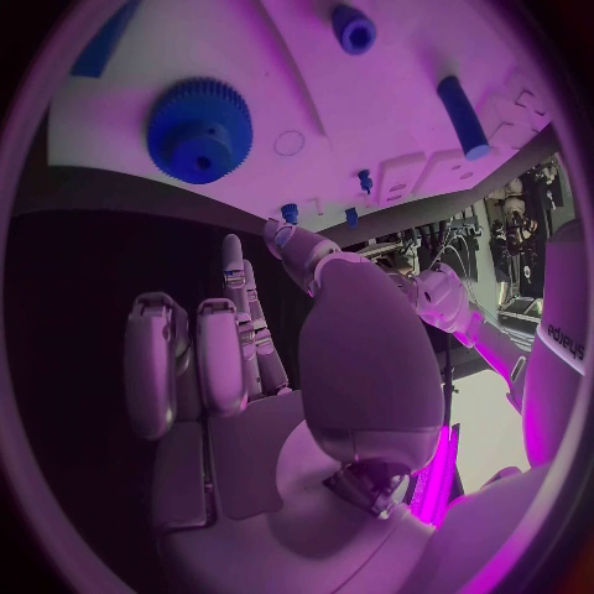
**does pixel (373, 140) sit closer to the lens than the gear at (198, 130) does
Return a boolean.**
false

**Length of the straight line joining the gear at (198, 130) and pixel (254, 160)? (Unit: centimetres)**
6.2

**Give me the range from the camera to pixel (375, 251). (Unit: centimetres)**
157.0

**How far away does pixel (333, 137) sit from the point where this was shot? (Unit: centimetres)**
10.5

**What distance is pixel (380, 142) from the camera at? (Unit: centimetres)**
11.2

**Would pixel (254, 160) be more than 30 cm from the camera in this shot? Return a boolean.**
false

